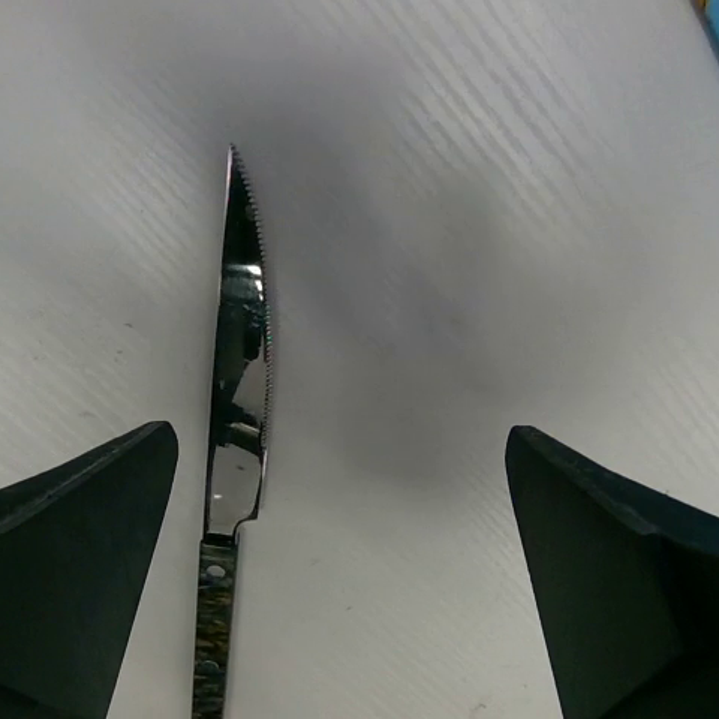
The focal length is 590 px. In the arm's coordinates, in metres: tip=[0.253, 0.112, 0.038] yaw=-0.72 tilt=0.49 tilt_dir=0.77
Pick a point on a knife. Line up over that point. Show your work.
Knife: at (241, 405)
Spot straight below the gripper: (341, 392)
Error right in the picture ≈ -0.029 m
Error up in the picture ≈ -0.003 m
Picture right, in the arm's axes = (cos(yaw), sin(yaw)) = (cos(-0.72), sin(-0.72)) = (0.752, -0.659)
Picture up, in the arm's axes = (-sin(yaw), cos(yaw)) = (0.659, 0.752)
Move = error right × picture right + error up × picture up = -0.029 × (0.752, -0.659) + (-0.003) × (0.659, 0.752) = (-0.024, 0.017) m
New position = tip + move = (0.253, 0.112) + (-0.024, 0.017) = (0.229, 0.129) m
Distance to move = √((-0.024)² + 0.017²) = 0.029 m
Lined up before moving (within 0.02 m)? 0.029 ≥ 0.02, so no
